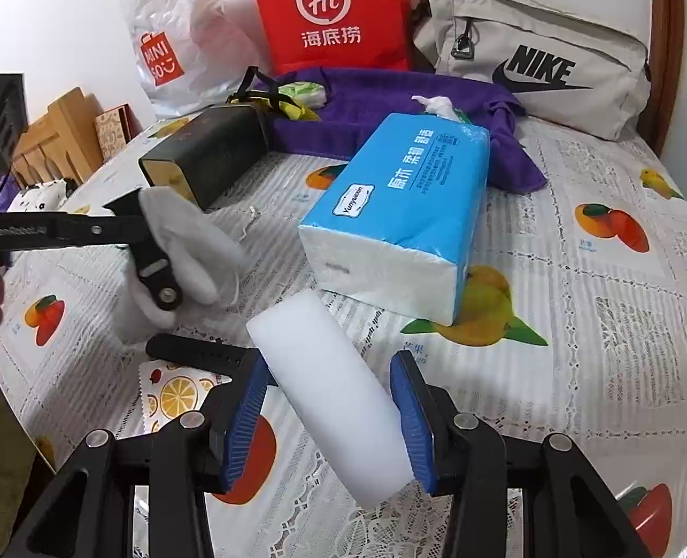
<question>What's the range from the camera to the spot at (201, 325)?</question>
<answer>20.5 cm.</answer>
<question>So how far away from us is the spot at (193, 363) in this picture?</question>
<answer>18.3 cm.</answer>
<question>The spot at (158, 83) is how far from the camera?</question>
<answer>44.6 cm.</answer>
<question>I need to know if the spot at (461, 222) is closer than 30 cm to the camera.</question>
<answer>Yep.</answer>
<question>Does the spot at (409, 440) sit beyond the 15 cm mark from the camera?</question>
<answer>Nope.</answer>
